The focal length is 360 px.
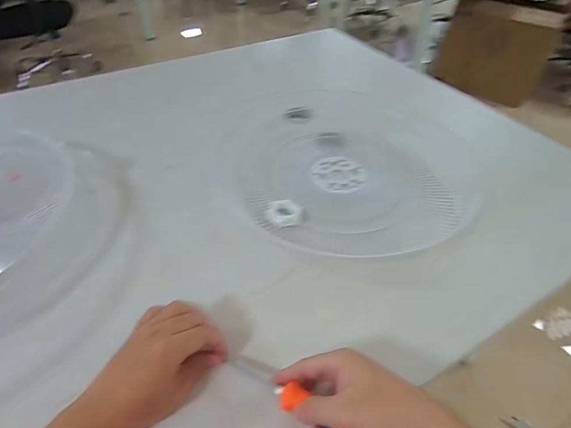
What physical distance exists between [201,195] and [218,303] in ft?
0.673

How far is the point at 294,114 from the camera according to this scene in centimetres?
81.5

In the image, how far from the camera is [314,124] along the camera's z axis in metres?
0.797

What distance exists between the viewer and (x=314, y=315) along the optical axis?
44.2cm

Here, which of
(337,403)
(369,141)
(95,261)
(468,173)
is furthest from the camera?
(369,141)

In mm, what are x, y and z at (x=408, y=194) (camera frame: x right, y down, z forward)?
(207, -33, 601)

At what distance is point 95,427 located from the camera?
0.310 metres

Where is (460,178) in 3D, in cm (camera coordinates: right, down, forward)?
(31.3, -6.4, 63.9)

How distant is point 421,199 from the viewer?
1.931ft

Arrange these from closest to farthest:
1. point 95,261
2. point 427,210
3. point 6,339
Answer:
point 6,339 → point 95,261 → point 427,210

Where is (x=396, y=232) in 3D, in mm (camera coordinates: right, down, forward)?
(172, 28, 550)

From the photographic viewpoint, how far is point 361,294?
462 mm

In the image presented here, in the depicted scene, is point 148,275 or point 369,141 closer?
point 148,275

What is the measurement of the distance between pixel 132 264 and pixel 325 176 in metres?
0.351

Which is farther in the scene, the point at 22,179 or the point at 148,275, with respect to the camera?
the point at 22,179

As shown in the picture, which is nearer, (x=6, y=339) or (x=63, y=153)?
(x=6, y=339)

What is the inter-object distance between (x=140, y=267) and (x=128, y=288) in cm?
3.7

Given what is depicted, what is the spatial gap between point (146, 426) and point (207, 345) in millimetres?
91

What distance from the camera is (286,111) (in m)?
0.822

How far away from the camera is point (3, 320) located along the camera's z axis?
43.0 cm

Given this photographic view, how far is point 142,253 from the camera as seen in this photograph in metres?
0.535

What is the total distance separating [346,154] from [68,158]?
491mm

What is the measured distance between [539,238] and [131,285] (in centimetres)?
62.3
